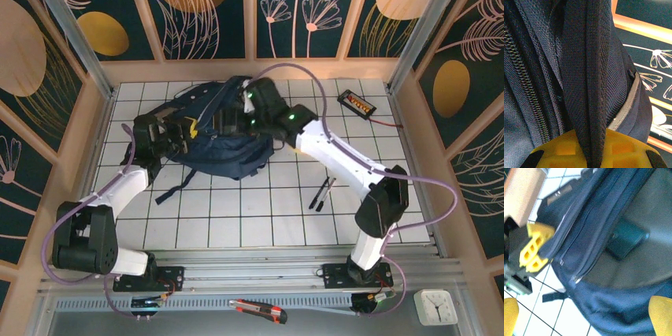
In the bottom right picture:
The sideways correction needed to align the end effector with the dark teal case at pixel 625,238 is 8.2 cm right.
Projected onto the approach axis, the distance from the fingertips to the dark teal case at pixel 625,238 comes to 17.4 cm.
